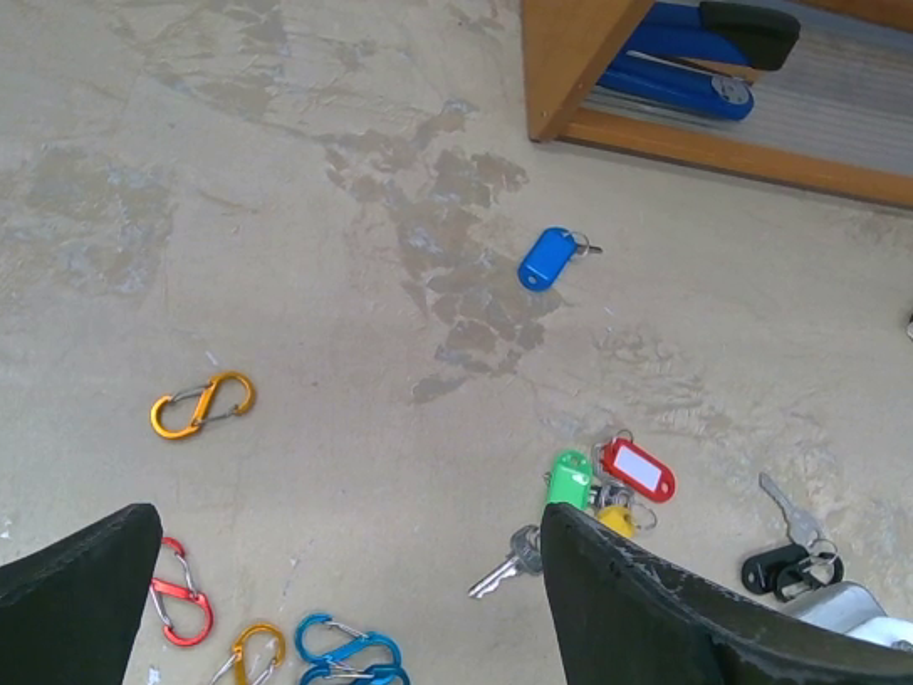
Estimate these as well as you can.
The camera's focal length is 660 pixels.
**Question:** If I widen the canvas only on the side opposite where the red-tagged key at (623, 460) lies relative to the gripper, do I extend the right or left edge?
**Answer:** left

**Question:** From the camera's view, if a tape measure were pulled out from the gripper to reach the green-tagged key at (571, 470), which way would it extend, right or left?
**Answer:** right

